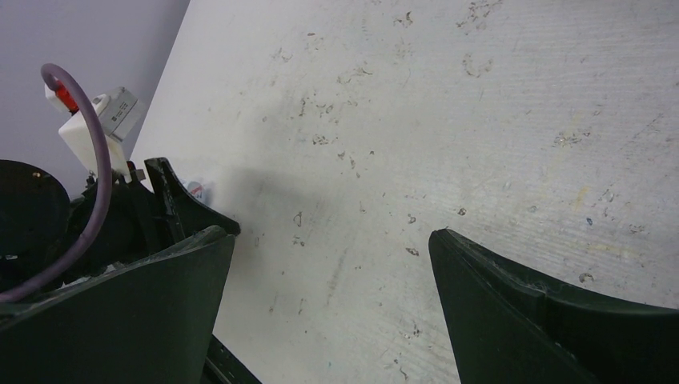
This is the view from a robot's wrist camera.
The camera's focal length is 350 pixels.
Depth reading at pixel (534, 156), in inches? The camera is 8.5 in from pixel (534, 156).
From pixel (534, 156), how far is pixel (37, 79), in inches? Roughly 28.0 in.
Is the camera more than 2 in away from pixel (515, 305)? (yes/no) Yes.
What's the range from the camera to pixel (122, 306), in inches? Approximately 2.9 in.
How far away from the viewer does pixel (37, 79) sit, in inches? I'd estimate 21.7 in.
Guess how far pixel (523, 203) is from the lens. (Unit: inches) About 8.4 in.
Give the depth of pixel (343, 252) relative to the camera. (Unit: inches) 11.3 in.
